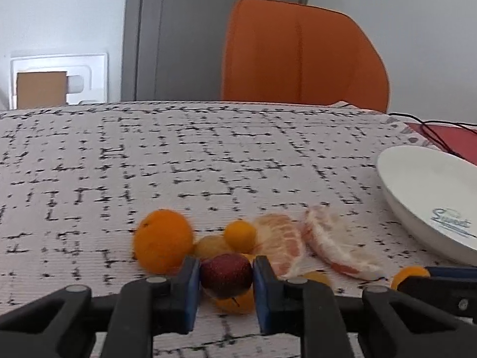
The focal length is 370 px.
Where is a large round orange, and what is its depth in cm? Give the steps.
Position in the image: (164, 234)
Opposite edges: (143, 268), (181, 215)
Size in pixels = √((181 − 143)² + (268 − 215)²) = 65 px
True size ≈ 4.3 cm
Distance = focal length × true size / size in pixels = 370 × 4.3 / 65 = 24.5 cm
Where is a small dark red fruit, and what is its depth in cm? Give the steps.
Position in the image: (227, 274)
Opposite edges: (226, 253), (226, 298)
Size in pixels = 298 − 253 = 45 px
True size ≈ 1.7 cm
Distance = focal length × true size / size in pixels = 370 × 1.7 / 45 = 14.0 cm
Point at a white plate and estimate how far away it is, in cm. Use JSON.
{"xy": [468, 216], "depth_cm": 34.2}
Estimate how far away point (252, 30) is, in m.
0.725
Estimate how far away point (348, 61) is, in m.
0.866
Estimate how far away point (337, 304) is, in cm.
9.0
